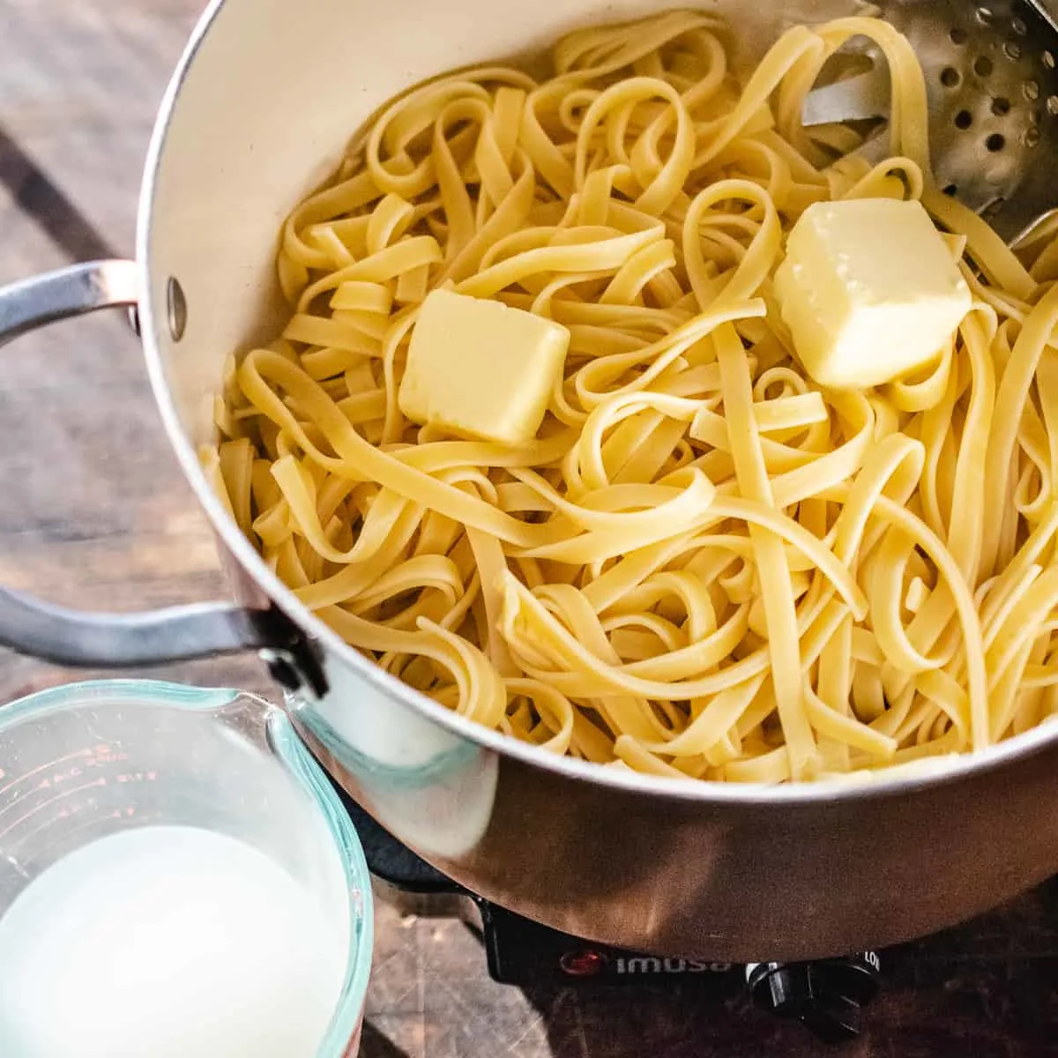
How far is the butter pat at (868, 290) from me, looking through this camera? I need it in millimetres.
~436 millimeters.
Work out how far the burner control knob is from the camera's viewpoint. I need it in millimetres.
~441 millimeters.
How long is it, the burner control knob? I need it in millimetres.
~31 millimeters.
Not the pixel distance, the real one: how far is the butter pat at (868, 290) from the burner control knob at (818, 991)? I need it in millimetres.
~168 millimeters.
